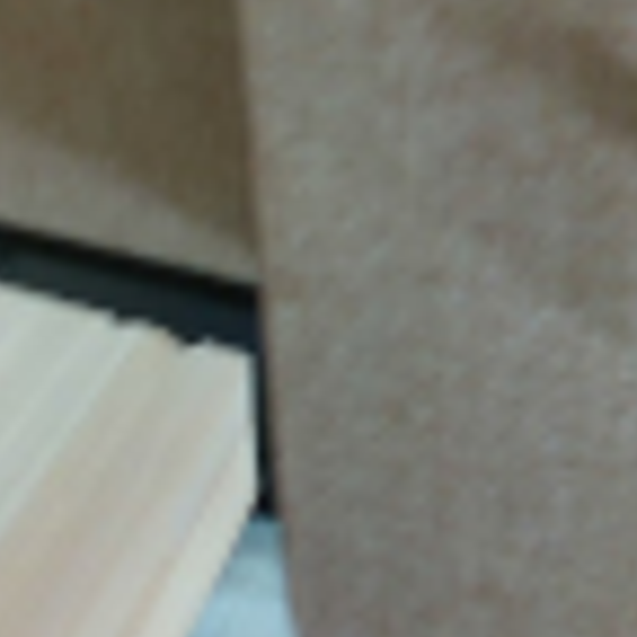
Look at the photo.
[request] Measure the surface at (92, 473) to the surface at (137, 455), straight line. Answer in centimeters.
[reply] The surface at (92, 473) and the surface at (137, 455) are 5.4cm apart.
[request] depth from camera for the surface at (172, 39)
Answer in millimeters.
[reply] The surface at (172, 39) lies at roughly 395mm from the camera.
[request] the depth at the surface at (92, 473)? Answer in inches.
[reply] The surface at (92, 473) has a depth from the camera of 25.7in.
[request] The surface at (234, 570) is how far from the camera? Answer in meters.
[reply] The surface at (234, 570) sits 0.896m from the camera.
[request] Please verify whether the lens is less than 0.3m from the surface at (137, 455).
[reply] No
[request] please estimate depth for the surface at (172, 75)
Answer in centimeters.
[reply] In this image, the depth of the surface at (172, 75) is roughly 40.0cm.
